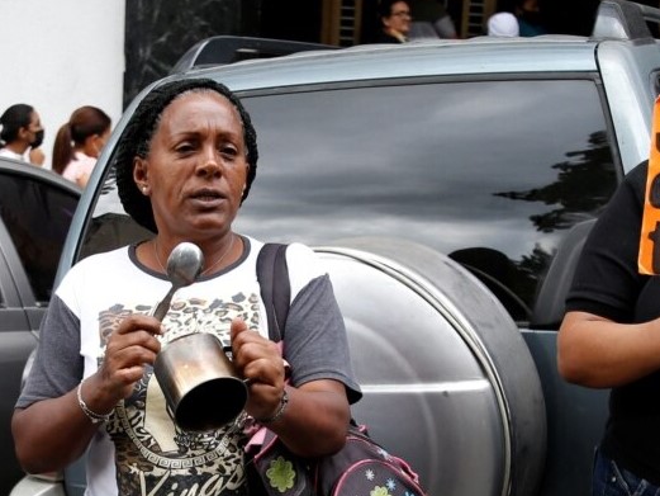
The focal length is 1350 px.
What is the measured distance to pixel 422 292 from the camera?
2974mm

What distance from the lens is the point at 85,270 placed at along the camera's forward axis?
239cm

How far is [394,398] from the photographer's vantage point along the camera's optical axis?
9.47 ft

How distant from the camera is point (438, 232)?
347cm

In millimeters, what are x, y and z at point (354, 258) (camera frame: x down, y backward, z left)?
(24, -3033, -51)

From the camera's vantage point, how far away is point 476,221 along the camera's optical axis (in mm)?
3457

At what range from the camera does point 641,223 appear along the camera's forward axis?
2.26 meters

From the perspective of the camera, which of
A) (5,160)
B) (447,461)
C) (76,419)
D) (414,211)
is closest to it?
(76,419)

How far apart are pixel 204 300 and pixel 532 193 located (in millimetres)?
1360

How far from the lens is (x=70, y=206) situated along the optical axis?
5485 mm

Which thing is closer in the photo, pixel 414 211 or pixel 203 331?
pixel 203 331

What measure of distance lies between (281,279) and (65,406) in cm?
44

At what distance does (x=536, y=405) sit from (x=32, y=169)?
2.82m

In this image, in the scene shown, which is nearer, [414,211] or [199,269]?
[199,269]

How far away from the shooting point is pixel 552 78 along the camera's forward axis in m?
3.48

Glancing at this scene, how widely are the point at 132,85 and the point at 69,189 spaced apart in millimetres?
4421

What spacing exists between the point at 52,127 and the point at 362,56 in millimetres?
6705

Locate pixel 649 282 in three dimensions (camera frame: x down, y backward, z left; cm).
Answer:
(6, -233, -53)

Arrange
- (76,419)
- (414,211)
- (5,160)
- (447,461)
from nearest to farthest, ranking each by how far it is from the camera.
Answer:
(76,419) → (447,461) → (414,211) → (5,160)

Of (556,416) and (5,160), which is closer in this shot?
(556,416)

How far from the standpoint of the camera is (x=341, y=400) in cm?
226

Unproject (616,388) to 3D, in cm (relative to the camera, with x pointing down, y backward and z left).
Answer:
(25, -239, -49)

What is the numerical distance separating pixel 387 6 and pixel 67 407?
26.4ft
